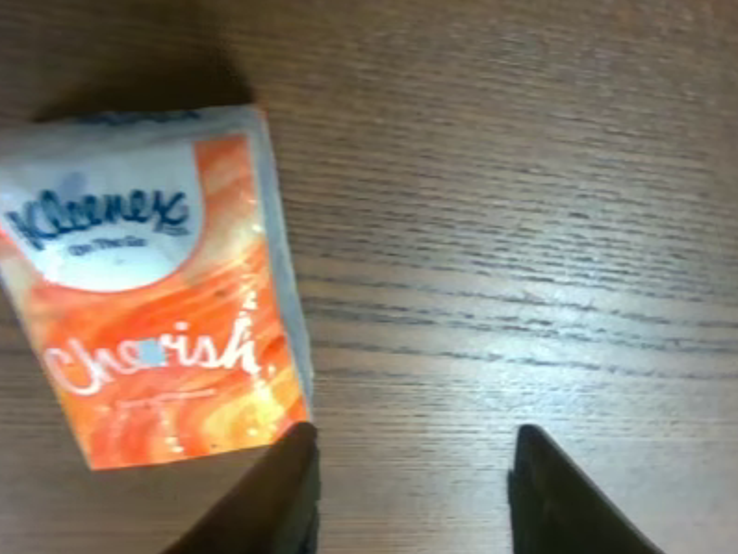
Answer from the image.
Question: alignment move for the orange tissue pack? No need to be exact. Reply in plain English.
Answer: Shift 49mm left and 34mm up.

Question: please estimate depth for the orange tissue pack
No need to be exact. Reply in plain English.
Answer: Roughly 100mm.

